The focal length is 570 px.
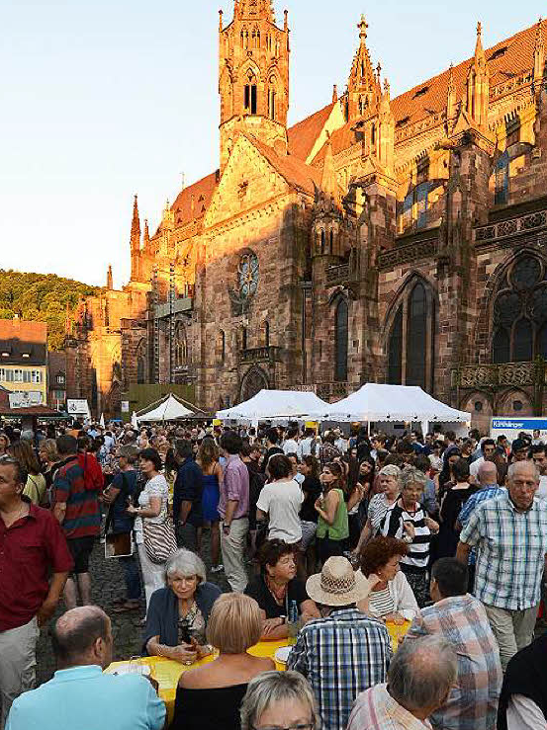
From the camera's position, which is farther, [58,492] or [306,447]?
[306,447]

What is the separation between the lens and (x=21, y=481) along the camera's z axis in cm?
399

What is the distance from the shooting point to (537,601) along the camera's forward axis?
451 cm

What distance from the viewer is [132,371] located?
2049 inches

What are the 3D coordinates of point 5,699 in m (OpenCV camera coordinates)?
(-1.80, 2.26, 3.98)

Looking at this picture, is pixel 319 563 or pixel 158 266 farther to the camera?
pixel 158 266

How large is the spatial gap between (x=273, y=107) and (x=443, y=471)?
35.9 meters

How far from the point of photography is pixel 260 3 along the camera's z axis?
3866 cm

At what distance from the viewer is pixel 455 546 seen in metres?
6.07

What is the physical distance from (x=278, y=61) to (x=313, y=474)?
3842 centimetres

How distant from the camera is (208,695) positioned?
262 cm

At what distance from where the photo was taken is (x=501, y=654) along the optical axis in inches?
178

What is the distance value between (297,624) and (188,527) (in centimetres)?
634

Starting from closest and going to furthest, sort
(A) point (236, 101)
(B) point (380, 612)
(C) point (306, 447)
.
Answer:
(B) point (380, 612), (C) point (306, 447), (A) point (236, 101)

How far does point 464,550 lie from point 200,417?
23740 mm

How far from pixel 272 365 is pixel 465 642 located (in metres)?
26.6

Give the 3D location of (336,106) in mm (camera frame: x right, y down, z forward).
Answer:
(4931, -20087, 44045)

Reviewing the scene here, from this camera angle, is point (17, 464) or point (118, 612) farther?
point (118, 612)

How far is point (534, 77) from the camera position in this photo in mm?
25671

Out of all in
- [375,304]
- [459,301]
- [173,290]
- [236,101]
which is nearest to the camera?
[459,301]

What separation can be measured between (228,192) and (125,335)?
23.7 m

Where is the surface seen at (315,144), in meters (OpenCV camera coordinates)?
(3.18, -16.71, 43.17)

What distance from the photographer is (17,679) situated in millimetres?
3891
